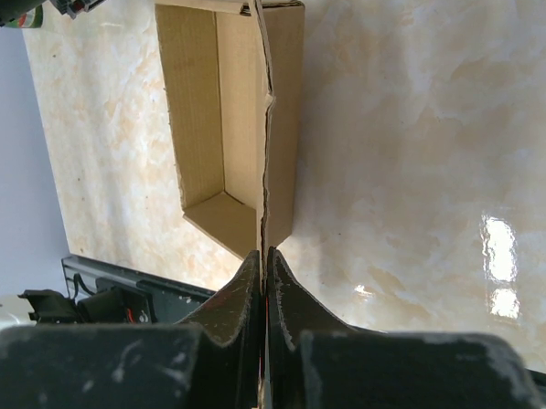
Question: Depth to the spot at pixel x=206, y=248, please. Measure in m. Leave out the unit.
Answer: 0.408

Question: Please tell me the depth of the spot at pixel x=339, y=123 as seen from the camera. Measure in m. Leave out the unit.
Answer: 0.260

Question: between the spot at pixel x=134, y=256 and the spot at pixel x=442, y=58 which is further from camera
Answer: spot at pixel x=134, y=256

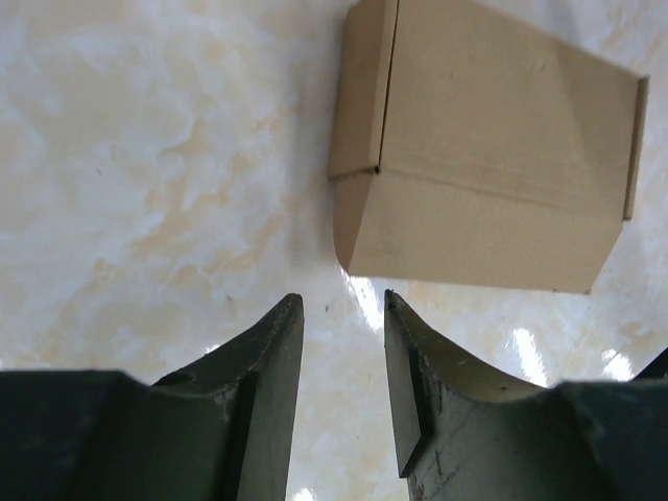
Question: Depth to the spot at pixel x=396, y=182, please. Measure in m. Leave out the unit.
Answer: 0.182

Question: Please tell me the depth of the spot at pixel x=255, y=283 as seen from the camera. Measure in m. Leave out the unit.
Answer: 0.212

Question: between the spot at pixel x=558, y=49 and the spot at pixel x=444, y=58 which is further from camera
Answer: spot at pixel x=558, y=49

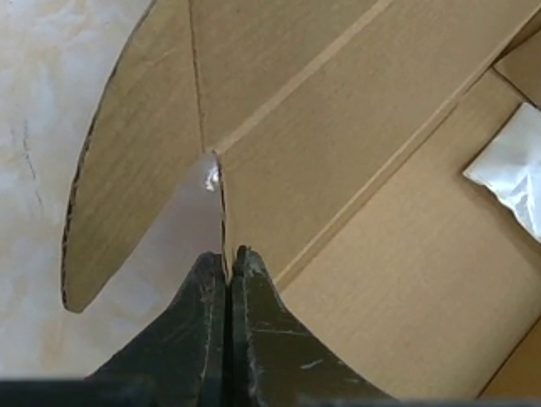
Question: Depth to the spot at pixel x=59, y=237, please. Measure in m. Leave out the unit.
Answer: 0.242

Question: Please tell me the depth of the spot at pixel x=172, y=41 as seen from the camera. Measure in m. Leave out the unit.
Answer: 0.108

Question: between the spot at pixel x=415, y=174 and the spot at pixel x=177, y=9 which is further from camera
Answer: spot at pixel x=415, y=174

